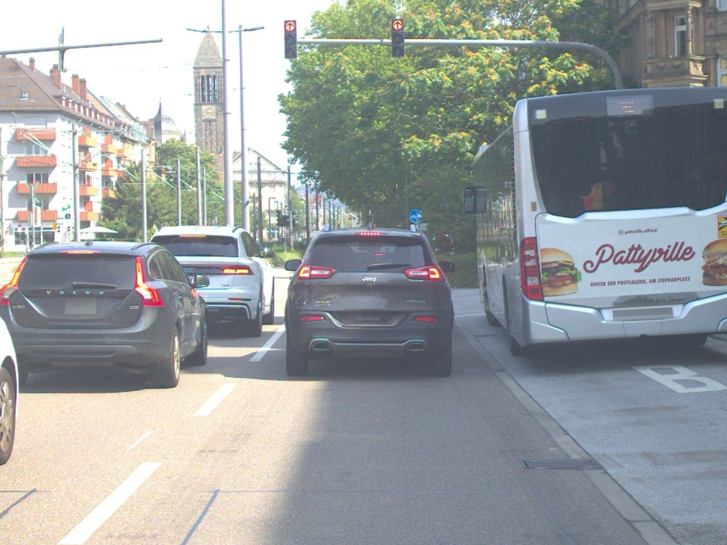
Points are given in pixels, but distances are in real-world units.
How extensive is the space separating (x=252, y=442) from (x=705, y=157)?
7.08 meters

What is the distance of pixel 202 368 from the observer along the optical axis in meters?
19.0

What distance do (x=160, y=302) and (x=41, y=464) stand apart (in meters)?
4.82

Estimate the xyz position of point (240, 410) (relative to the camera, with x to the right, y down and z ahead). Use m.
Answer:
(-1.10, 1.22, 14.58)

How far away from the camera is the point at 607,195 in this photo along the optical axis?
17386 millimetres

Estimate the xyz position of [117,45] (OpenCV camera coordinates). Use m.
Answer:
(-5.18, -4.74, 34.41)

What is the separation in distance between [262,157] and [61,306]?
50.5 meters

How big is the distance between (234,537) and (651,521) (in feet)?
7.52

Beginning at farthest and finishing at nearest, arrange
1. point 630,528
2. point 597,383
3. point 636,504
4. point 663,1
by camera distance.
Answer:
point 663,1 > point 597,383 > point 636,504 > point 630,528

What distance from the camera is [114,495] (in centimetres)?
983

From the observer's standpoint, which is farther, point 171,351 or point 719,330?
point 719,330

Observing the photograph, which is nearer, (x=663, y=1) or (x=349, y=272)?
(x=349, y=272)

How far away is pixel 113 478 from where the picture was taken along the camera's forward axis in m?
10.5

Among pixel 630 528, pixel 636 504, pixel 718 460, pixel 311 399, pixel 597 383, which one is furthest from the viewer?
pixel 597 383

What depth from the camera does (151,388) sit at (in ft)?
54.4

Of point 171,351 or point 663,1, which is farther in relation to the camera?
point 663,1

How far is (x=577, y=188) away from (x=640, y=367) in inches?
87.1

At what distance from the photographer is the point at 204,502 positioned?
9.53 meters

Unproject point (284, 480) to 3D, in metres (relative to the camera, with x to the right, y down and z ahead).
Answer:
(-0.51, 1.32, 10.48)

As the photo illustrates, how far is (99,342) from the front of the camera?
15.8m

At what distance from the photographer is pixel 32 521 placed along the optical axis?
8970mm

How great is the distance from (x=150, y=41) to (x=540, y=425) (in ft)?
73.7

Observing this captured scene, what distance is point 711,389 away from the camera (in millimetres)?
15410
